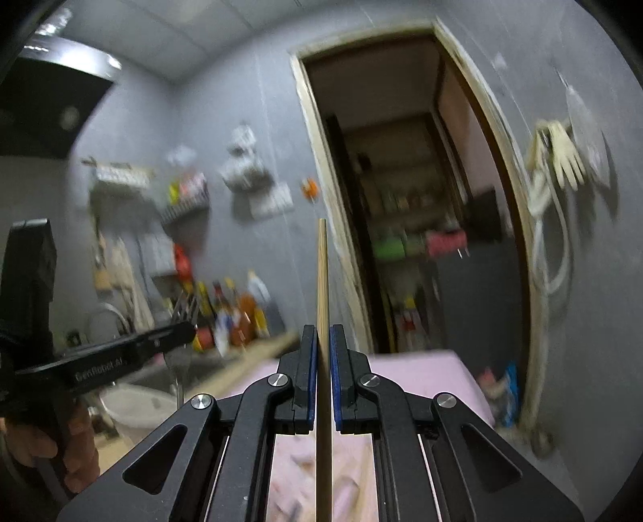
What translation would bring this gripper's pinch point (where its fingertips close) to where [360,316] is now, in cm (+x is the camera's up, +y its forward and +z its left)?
(-13.3, 72.1, -14.4)

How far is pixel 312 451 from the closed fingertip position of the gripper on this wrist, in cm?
24.5

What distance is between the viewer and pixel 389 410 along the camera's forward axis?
6.4cm

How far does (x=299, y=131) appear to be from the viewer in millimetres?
847

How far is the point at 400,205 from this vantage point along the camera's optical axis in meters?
1.96

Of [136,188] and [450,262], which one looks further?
[450,262]

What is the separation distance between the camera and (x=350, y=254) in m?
0.85

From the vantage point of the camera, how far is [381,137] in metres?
1.94

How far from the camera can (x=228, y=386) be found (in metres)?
0.51

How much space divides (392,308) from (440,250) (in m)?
0.61

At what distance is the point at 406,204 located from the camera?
1.94 metres

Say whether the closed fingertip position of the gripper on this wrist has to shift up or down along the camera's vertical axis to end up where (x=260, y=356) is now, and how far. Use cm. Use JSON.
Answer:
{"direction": "down", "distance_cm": 23.1}

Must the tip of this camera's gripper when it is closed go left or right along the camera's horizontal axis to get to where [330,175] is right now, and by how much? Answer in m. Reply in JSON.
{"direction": "right", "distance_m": 0.039}

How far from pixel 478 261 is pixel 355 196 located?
3.663 feet

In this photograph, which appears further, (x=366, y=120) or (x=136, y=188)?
(x=366, y=120)

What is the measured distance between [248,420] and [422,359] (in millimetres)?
478

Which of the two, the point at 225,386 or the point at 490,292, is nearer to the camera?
the point at 225,386

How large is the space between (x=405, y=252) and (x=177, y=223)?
5.330 feet

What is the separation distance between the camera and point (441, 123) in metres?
1.58

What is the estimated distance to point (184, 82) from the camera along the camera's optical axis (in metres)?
1.03

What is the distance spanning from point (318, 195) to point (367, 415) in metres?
0.84

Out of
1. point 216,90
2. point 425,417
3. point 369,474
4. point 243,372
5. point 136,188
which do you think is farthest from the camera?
point 216,90

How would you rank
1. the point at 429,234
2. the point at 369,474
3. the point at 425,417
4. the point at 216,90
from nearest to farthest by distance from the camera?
the point at 425,417
the point at 369,474
the point at 216,90
the point at 429,234

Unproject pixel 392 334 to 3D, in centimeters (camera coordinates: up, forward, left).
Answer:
(-51.6, 180.8, -56.9)

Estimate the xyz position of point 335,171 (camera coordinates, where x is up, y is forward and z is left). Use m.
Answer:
(0.355, 0.863, -0.061)

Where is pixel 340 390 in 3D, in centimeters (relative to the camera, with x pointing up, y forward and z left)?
(-4.2, 7.8, -0.8)

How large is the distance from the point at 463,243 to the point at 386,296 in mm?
755
